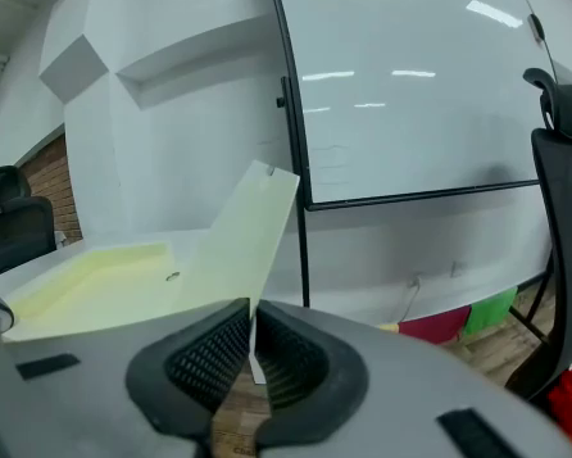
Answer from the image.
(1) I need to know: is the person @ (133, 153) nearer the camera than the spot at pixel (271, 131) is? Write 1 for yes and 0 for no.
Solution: I don't see a person.
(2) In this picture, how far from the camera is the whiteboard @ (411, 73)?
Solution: Close to 13.6 inches.
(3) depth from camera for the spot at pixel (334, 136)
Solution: Roughly 16.1 inches.
